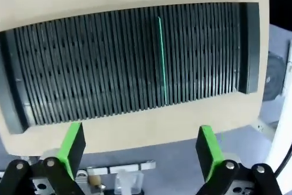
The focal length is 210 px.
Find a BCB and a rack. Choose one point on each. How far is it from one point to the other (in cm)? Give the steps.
BCB: at (163, 62), depth ~ 35.2 cm
Rack: at (96, 71), depth ~ 34.2 cm
Difference across the image ~ 11.2 cm
Depth difference = 35.2 - 34.2 = 1.0 cm
Total distance = sqrt(difference across the image**2 + depth difference**2) = sqrt(11.2**2 + 1.0**2) = 11.2 cm
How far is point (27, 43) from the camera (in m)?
0.31
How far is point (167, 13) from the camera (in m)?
0.34
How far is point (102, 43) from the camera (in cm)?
33.2
